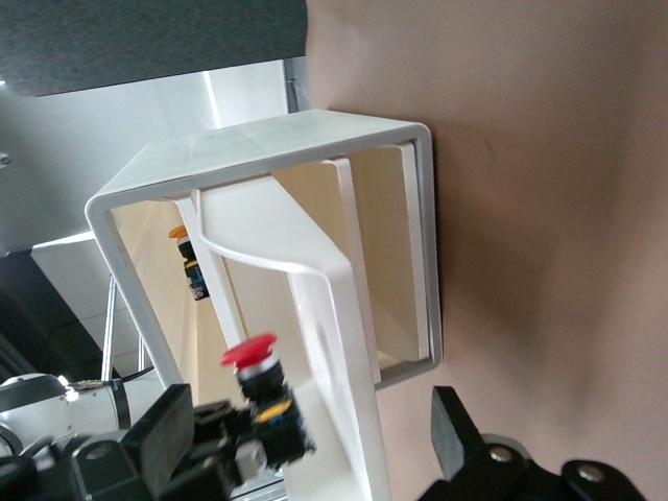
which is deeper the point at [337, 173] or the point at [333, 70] The point at [333, 70]
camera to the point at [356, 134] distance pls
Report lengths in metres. Approximately 0.353 meters
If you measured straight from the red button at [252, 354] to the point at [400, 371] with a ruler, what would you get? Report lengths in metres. Approximately 0.211 meters
